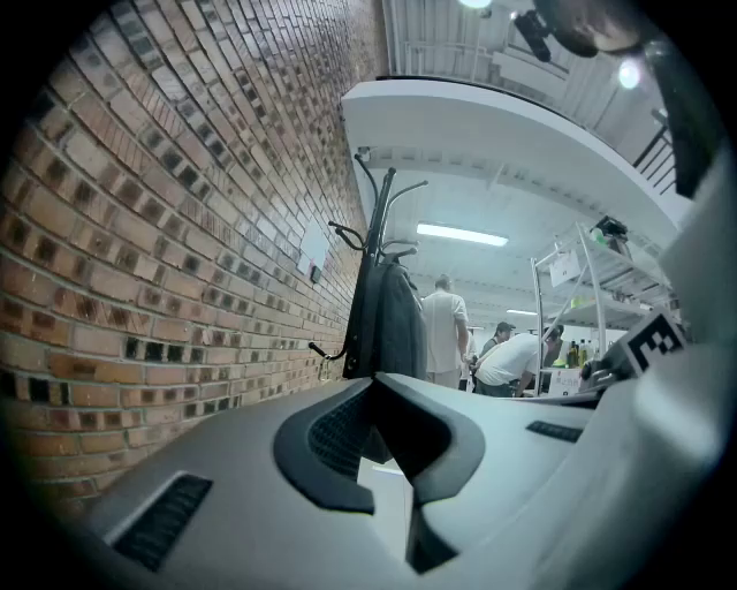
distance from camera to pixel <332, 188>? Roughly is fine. 105 cm
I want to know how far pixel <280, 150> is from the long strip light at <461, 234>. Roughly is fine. 202 cm
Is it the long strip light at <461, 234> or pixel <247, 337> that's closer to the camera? pixel <247, 337>
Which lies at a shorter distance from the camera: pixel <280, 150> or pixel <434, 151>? pixel <280, 150>
